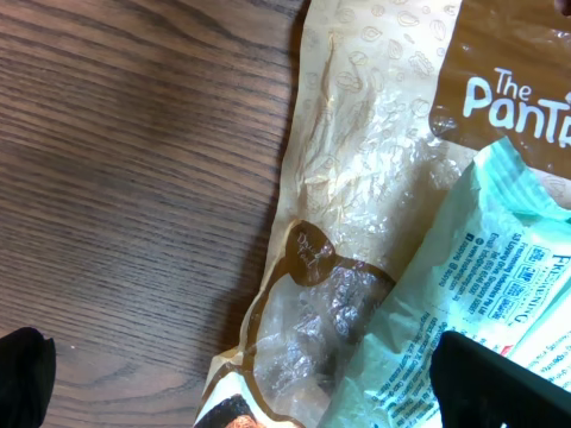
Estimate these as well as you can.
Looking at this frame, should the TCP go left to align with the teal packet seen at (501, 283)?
no
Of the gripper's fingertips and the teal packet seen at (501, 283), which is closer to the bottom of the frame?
the gripper's fingertips
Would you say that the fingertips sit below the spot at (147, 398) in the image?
no
